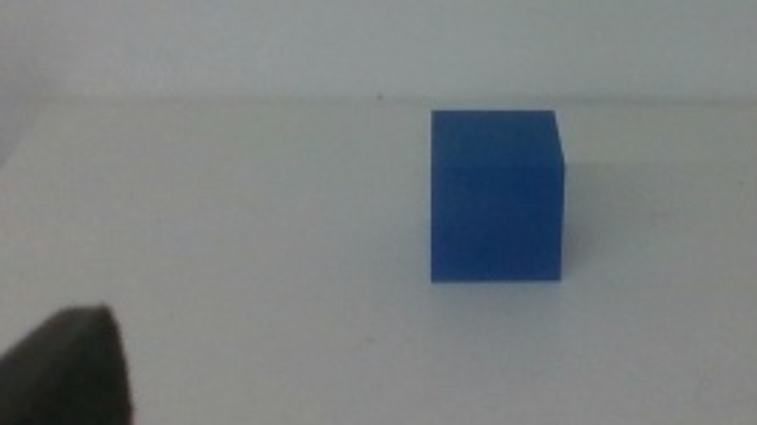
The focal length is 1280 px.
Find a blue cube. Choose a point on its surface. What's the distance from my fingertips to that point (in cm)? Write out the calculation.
Where the fingertips would meet: at (542, 371), depth ≈ 11.9 cm
Blue cube: at (494, 196), depth ≈ 47.7 cm
Forward = object depth - fingertip depth = 47.7 - 11.9 = 35.8 cm
Right of the fingertips ≈ -0.6 cm
Down from the fingertips ≈ 2.1 cm
Straight-line distance = √(forward² + right² + down²) = √(35.8² + (-0.6)² + 2.1²) = 35.9 cm
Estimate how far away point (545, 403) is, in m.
0.429
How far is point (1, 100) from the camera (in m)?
0.656
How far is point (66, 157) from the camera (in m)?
0.602
